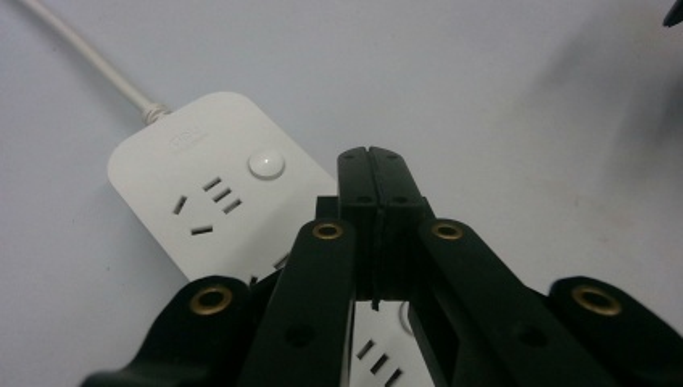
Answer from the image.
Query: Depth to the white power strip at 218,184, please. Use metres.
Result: That's 0.141 m.
